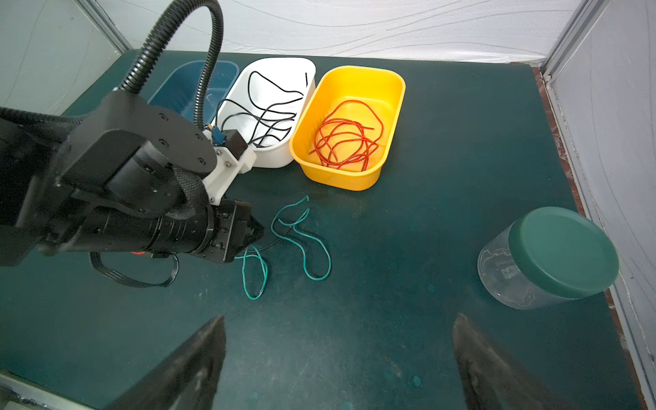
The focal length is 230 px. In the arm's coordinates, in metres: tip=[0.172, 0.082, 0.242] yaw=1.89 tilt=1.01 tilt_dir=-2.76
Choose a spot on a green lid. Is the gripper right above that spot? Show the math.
Green lid: pixel (554, 255)
Spot straight below the gripper: (355, 340)
Offset right in the image ≈ 0.191 m
Offset up in the image ≈ 0.061 m
Image right, in the arm's axes = (cos(yaw), sin(yaw)) = (cos(1.89), sin(1.89)) = (-0.314, 0.949)
Image up, in the arm's axes = (-sin(yaw), cos(yaw)) = (-0.949, -0.314)
Move = offset right × image right + offset up × image up = 0.191 × (-0.314, 0.949) + 0.061 × (-0.949, -0.314) = (-0.118, 0.162) m
Target = tip + move = (0.172, 0.082) + (-0.118, 0.162) = (0.054, 0.244) m
Distance to move = √((-0.118)² + 0.162²) = 0.200 m
Lined up (within 0.02 m)? 0.200 ≥ 0.02, so no
